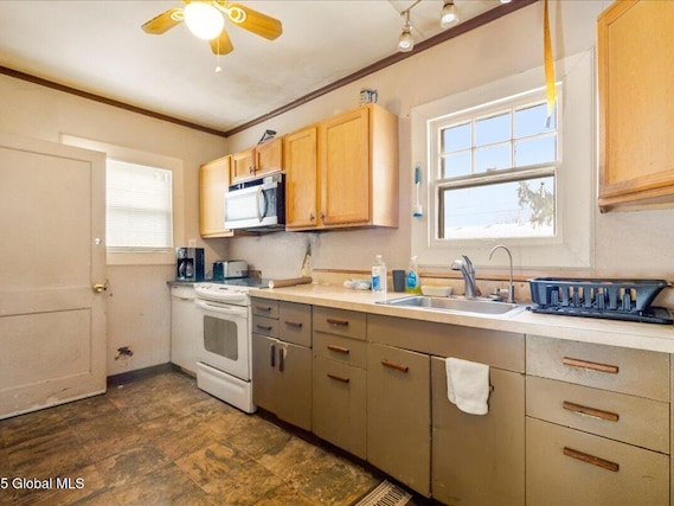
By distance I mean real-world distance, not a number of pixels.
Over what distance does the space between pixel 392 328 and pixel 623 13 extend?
163 centimetres

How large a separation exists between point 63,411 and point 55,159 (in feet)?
6.54

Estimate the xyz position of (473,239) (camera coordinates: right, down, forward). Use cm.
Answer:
(86, -8, 209)

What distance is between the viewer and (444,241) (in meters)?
2.21

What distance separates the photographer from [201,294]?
290 cm

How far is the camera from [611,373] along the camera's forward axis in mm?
1121

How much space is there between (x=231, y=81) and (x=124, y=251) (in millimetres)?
1909

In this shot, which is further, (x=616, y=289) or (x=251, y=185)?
(x=251, y=185)

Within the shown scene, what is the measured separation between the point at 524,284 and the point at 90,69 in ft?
11.5

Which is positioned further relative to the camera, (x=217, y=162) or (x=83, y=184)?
(x=217, y=162)

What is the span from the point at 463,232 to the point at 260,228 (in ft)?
5.91

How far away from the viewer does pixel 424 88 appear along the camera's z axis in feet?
7.62

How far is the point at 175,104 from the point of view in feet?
10.9

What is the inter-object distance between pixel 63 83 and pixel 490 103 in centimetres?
344

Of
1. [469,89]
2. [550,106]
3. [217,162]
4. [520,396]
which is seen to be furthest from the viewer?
[217,162]

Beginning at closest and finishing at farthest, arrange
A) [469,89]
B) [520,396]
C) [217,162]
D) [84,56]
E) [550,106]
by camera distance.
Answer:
[520,396], [550,106], [469,89], [84,56], [217,162]

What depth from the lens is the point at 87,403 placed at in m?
2.75

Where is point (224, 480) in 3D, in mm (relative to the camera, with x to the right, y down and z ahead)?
(-602, 1222, 1798)

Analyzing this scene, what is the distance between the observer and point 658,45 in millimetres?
1191

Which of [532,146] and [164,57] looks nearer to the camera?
[532,146]

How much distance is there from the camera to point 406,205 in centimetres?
241

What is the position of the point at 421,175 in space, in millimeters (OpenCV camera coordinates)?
(591, -539, 2316)

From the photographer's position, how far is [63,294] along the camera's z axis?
276cm
